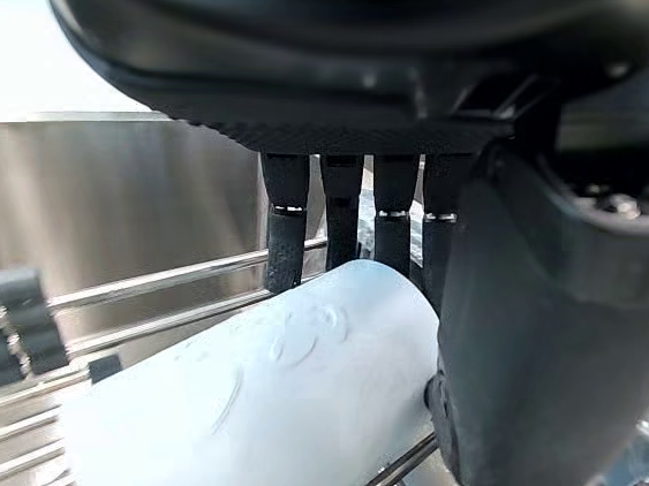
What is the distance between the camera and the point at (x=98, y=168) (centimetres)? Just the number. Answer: 26.7
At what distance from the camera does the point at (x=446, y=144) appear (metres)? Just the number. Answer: 0.064
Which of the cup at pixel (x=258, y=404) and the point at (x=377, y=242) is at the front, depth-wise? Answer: cup at pixel (x=258, y=404)
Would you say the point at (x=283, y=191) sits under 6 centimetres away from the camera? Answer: No
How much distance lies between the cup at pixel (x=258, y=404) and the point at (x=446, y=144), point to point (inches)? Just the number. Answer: 2.6
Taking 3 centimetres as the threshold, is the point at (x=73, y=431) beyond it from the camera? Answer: Yes
